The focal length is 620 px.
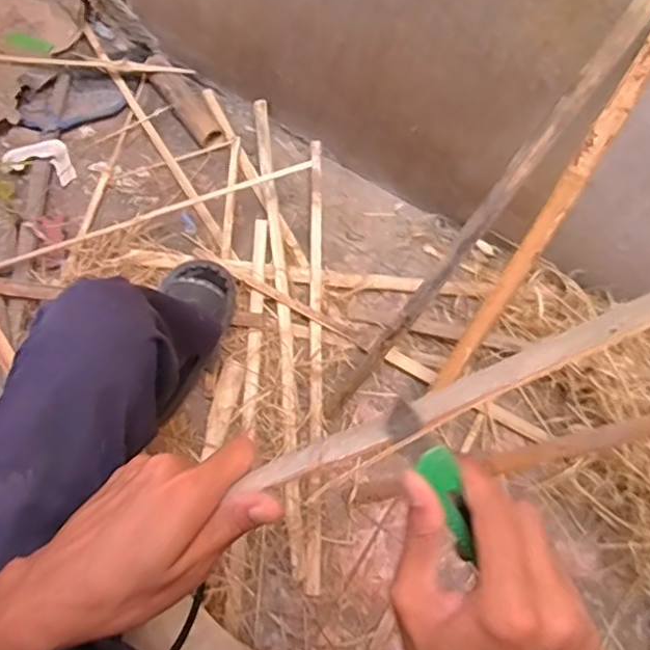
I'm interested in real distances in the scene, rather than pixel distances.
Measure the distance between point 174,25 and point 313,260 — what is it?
0.570m

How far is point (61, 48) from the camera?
4.177 feet

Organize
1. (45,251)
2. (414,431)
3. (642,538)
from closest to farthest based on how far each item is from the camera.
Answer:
1. (414,431)
2. (642,538)
3. (45,251)

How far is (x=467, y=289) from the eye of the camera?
44.33 inches

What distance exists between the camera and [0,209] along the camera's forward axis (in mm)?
1101

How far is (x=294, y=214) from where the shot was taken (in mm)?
1184

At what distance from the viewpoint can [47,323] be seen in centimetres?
49.1

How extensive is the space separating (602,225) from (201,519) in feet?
2.607

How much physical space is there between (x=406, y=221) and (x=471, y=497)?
0.914m

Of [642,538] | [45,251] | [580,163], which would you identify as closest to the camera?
[580,163]

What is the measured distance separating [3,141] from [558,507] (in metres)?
1.191

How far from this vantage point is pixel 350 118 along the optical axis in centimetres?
113.4

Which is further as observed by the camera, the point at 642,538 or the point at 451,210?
the point at 451,210

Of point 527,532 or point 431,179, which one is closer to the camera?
point 527,532

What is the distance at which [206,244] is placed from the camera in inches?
44.21

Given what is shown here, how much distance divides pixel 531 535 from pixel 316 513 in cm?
65.7

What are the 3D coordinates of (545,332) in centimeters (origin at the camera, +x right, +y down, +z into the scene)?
(36.0, 0.8, 105.7)

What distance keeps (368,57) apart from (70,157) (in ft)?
2.001

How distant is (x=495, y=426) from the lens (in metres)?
1.059

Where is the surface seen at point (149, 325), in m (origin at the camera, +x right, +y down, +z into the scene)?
(-0.151, -0.001, 0.523)

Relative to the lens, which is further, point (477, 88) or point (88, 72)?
point (88, 72)

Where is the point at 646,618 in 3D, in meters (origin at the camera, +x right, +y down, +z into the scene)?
(0.460, 0.418, 0.980)

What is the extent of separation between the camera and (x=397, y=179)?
1.200 metres
